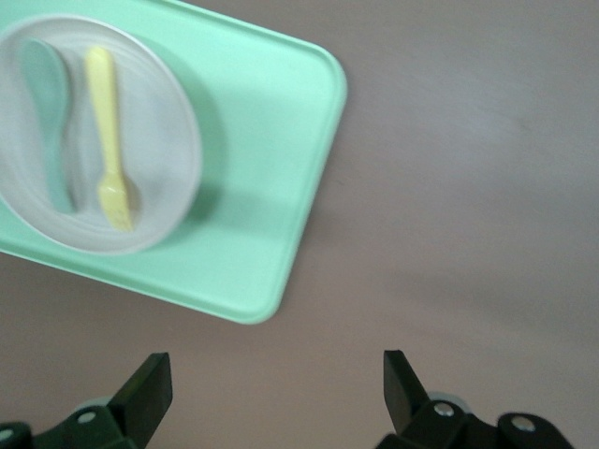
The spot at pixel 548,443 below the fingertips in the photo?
yes
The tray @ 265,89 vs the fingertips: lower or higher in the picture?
higher
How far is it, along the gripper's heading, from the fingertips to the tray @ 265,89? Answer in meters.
0.156 meters
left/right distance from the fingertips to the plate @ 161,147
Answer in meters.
left 0.113 meters
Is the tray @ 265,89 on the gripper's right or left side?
left
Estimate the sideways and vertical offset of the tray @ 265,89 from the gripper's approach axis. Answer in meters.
left 0.018 meters / up 0.156 meters
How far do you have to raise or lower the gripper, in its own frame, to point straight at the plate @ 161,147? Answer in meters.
up 0.111 meters
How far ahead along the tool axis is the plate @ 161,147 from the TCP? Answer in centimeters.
17.2 centimeters
